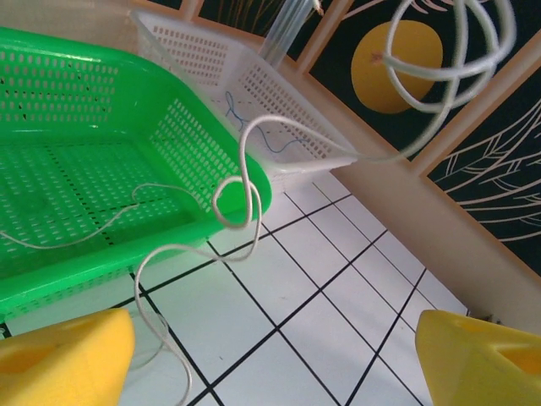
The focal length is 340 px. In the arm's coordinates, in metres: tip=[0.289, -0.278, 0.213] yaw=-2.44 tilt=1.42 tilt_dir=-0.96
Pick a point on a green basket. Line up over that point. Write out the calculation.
Green basket: at (170, 136)
Going straight down, the gripper lands: below the image
Gap right in the image ≈ -0.062 m
Gap up in the image ≈ 0.333 m
Image right, in the arm's axes = (cos(yaw), sin(yaw)) = (cos(-2.44), sin(-2.44)) = (-0.764, -0.645)
Image up, in the arm's axes = (-sin(yaw), cos(yaw)) = (0.645, -0.764)
Move = gap right × image right + gap up × image up = -0.062 × (-0.764, -0.645) + 0.333 × (0.645, -0.764) = (0.262, -0.214) m
New position = tip + move = (0.289, -0.278) + (0.262, -0.214) = (0.551, -0.492) m
Length of the move = √(0.262² + (-0.214)²) = 0.338 m
Lined up already (within 0.02 m)? 0.338 ≥ 0.02, so no
